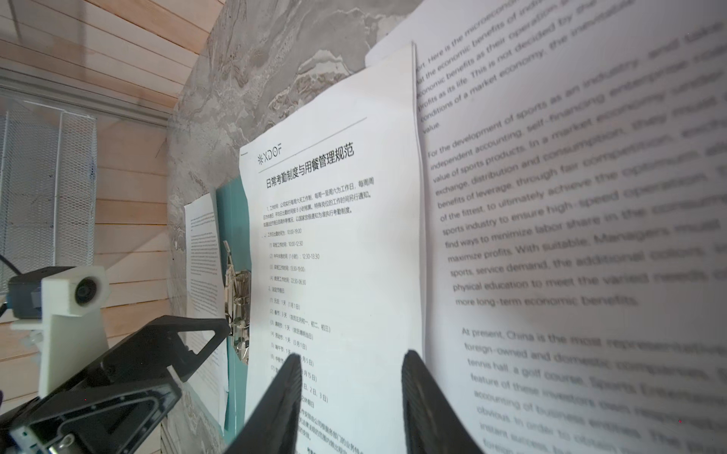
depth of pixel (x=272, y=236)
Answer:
24.4 cm.
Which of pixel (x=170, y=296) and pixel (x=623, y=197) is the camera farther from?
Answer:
Pixel (x=170, y=296) lies farther out.
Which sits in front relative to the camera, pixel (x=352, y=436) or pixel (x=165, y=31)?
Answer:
Pixel (x=352, y=436), I think.
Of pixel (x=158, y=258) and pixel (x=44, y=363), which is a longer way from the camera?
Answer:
Pixel (x=158, y=258) is deeper.
